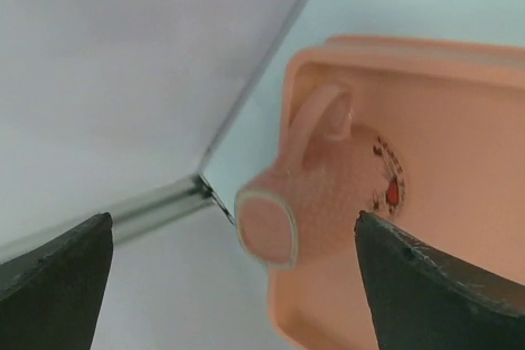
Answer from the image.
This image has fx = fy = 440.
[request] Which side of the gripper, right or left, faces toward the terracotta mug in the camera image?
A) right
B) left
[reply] A) right
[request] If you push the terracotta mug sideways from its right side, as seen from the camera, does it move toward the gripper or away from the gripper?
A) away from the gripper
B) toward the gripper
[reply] B) toward the gripper
